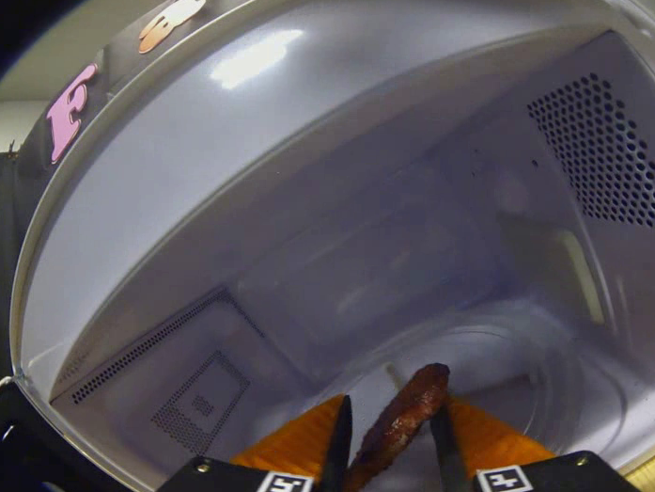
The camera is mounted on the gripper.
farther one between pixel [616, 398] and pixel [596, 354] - Pixel [596, 354].
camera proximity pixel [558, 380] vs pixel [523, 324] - Pixel [558, 380].
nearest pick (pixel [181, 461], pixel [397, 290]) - Pixel [181, 461].
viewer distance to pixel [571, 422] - 10 centimeters.
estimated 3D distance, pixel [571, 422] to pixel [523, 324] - 11 centimeters.
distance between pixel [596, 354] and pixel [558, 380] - 3 centimeters.
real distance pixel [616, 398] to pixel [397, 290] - 23 centimeters.
